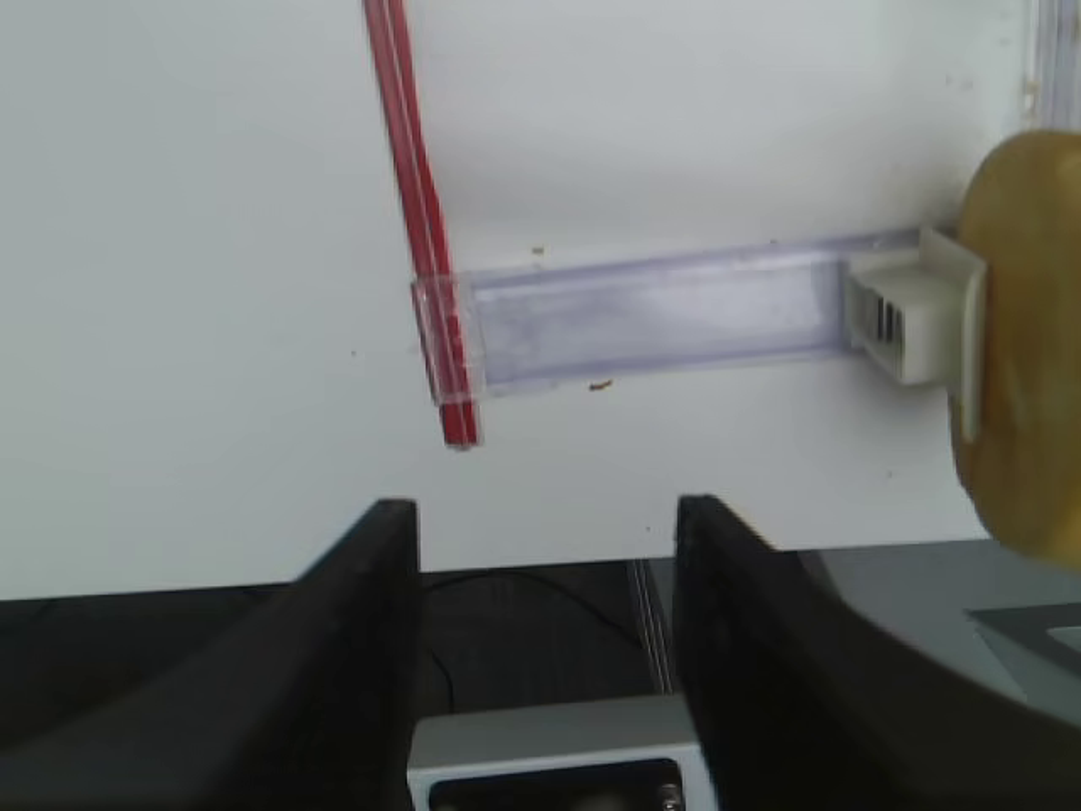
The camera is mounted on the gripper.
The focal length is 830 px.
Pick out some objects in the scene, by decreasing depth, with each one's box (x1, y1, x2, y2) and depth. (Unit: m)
1. clear plastic strip: [417, 231, 917, 395]; 0.244 m
2. red stick: [363, 0, 480, 449]; 0.216 m
3. white plastic block: [845, 230, 988, 441]; 0.192 m
4. brown oval object: [951, 132, 1081, 568]; 0.168 m

